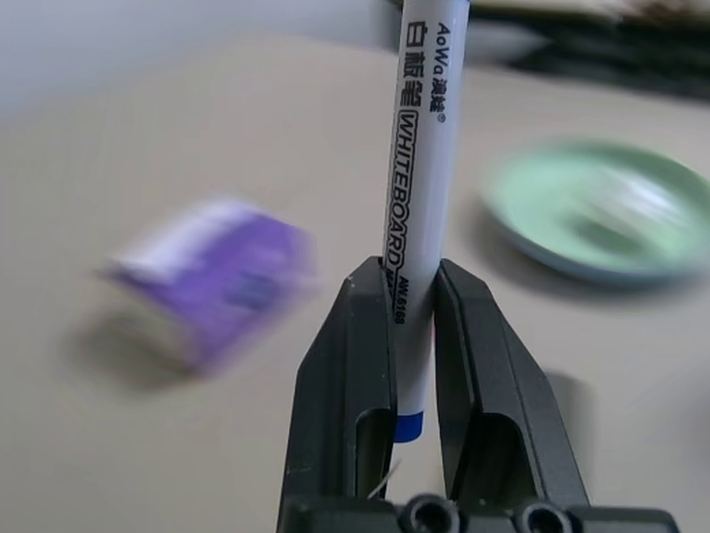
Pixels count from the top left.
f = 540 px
Input: Which object has the greater depth, the spot at (611, 522) or the blue-capped marker at (425, 138)?
Output: The blue-capped marker at (425, 138), I'd say.
Input: Work out whether the spot at (182, 197) or the spot at (537, 526) is the more distant one.
Output: The spot at (182, 197) lies farther out.
Input: What's the z-distance of the spot at (215, 230) from the camera? Answer in m.
Output: It's 0.406 m away.
Input: quick q: the spot at (639, 246) farther from cam than the spot at (269, 166)?
Output: no
Input: Quick one: depth of the spot at (679, 59)? Answer in m.
Output: 1.039 m or so.
Input: So how far is the blue-capped marker at (425, 138) from the spot at (611, 522)? Answer in m.
Output: About 0.080 m, straight-line.
Input: Determine the distance from the spot at (269, 166) to the spot at (215, 230). Answer in m.
Output: About 0.228 m apart.
Input: Distance, the spot at (679, 59) to the spot at (639, 246)? Answer in m.
Output: Around 0.814 m.
